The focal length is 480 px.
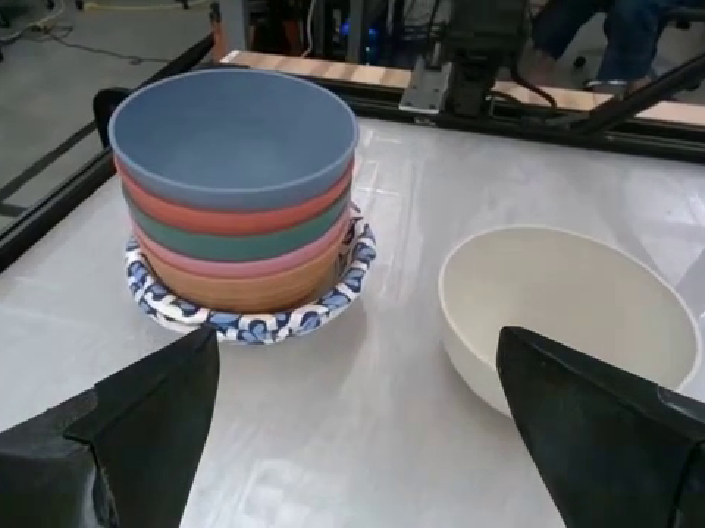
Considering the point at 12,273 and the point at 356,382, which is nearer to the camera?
the point at 356,382

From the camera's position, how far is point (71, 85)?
2.979 meters

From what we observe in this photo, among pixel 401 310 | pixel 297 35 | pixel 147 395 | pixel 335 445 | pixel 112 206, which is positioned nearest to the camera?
pixel 147 395

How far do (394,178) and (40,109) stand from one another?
3045 millimetres

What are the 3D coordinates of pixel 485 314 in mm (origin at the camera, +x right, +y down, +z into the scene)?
(104, 40, 387)

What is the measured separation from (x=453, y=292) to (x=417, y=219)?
0.157 m

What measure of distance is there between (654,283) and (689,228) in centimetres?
22.0

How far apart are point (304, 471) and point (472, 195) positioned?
348 millimetres

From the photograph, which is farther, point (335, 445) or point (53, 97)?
point (53, 97)

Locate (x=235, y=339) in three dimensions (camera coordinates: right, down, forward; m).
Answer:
(-0.078, 0.050, 0.310)

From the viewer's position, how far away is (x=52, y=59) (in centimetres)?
332.5

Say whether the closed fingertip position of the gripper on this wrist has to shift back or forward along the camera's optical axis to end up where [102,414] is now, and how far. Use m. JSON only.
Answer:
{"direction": "back", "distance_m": 0.047}

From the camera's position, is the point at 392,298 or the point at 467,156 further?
the point at 467,156

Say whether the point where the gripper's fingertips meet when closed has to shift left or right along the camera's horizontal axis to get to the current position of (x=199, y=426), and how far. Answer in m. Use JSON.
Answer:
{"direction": "left", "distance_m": 0.031}

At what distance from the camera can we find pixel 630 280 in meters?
0.346

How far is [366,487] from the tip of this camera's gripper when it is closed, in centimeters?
20.7

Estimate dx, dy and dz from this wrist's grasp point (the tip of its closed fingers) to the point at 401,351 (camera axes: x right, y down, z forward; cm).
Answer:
(3.5, 4.6, 25.2)

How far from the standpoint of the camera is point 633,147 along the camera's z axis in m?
0.597

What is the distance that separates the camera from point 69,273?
1.313 ft

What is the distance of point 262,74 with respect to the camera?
13.12 inches

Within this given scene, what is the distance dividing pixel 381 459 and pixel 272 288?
128mm

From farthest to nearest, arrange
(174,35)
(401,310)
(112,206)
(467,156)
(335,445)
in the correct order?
(174,35) > (467,156) > (112,206) > (401,310) > (335,445)

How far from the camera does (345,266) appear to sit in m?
0.357

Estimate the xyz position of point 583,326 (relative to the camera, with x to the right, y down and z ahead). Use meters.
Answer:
(0.176, 0.048, 0.377)

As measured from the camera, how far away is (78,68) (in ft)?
10.551

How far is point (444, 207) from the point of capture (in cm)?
50.5

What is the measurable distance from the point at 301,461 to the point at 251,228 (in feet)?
0.484
